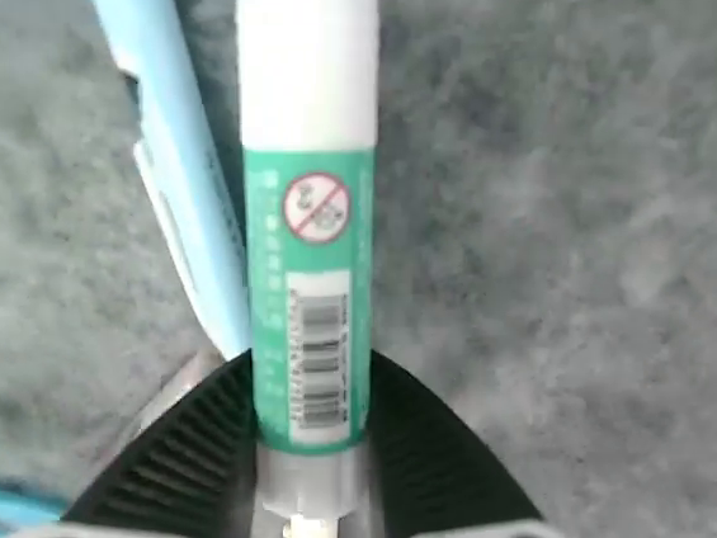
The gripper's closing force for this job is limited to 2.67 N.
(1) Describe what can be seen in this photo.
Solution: A green and white tube with a barcode and a red warning symbol stands out in the middle, with its lower end between dark ribbed gripper fingers. A light blue pen-like object with a clip lies to its left, and part of another blue item shows at the lower left corner. The surface underneath is mottled grey.
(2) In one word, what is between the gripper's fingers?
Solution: Glue
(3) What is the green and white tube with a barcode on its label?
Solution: A glue stick
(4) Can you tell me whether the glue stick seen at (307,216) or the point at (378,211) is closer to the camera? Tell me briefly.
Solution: Should be the glue stick seen at (307,216).
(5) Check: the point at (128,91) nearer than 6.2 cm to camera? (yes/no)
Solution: no
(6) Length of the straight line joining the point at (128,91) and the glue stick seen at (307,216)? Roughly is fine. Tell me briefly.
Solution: Looks like 4 cm.
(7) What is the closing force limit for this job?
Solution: 2.67 N
